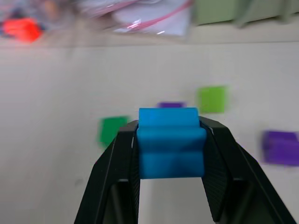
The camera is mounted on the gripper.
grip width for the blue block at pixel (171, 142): 2.8cm
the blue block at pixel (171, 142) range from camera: 7.3cm
